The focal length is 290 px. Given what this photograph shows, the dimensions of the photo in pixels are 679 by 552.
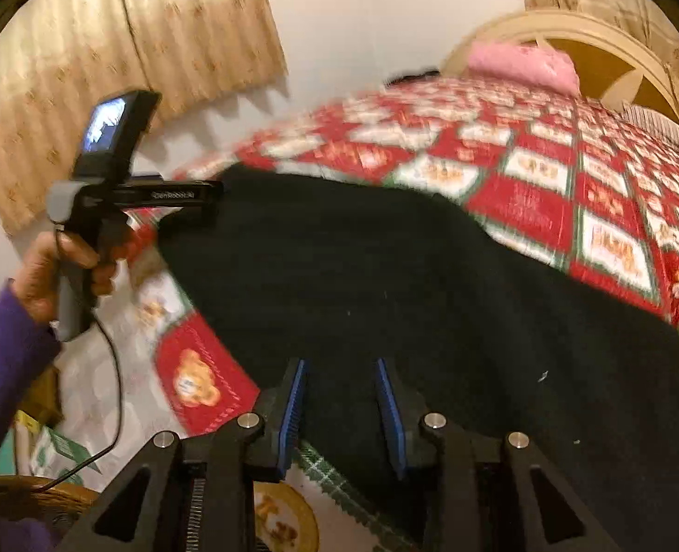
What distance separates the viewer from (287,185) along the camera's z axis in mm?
254

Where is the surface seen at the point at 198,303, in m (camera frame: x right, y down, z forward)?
(-0.101, 0.019, 0.187)

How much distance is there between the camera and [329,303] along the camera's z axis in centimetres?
15.8

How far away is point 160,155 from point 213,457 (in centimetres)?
139.7

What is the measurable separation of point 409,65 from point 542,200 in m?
1.994

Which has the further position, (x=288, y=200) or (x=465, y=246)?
(x=288, y=200)

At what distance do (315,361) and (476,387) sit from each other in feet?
0.255

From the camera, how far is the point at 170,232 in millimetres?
250

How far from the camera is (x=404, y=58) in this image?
1.560 metres

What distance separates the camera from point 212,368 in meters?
0.150

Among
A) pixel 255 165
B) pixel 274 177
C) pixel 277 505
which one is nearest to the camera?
pixel 277 505

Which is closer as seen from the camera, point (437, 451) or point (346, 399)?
point (437, 451)

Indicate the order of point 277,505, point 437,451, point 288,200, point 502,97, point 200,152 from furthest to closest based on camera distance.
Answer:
1. point 200,152
2. point 502,97
3. point 288,200
4. point 277,505
5. point 437,451

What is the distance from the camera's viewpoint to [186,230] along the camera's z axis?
9.60 inches

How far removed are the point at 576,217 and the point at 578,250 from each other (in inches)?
2.10

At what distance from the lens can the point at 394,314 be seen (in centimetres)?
14.5

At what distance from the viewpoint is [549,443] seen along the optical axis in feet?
0.250

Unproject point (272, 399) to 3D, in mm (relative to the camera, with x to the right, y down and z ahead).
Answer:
(-22, 40, 86)

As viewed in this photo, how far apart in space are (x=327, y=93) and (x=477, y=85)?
1.006 m

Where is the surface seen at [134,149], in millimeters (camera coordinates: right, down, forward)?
(-161, -103, 167)

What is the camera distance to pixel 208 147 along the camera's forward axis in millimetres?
1197

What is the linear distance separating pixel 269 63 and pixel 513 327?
1.555 metres

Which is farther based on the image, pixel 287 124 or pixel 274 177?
pixel 287 124
